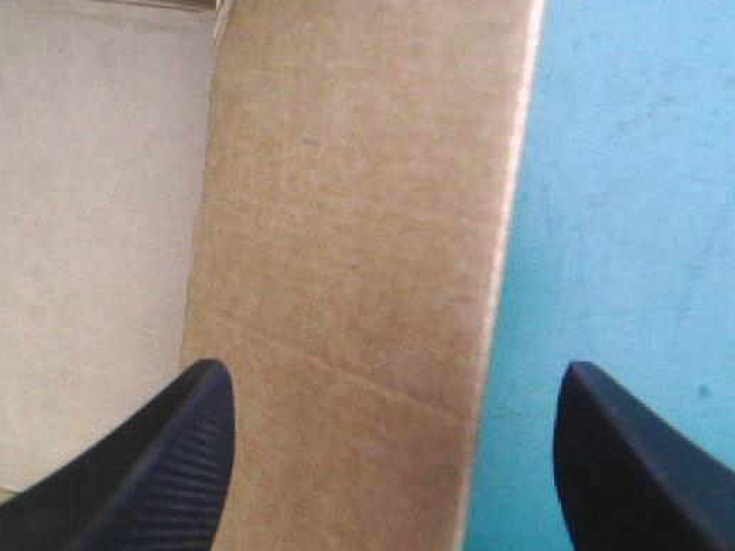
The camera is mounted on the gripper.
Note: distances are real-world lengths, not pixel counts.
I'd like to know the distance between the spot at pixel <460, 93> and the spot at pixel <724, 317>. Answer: Roughly 15.2 cm
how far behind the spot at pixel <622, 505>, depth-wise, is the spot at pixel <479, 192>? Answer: Roughly 3.5 cm
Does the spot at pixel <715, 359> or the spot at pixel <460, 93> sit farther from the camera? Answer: The spot at pixel <715, 359>
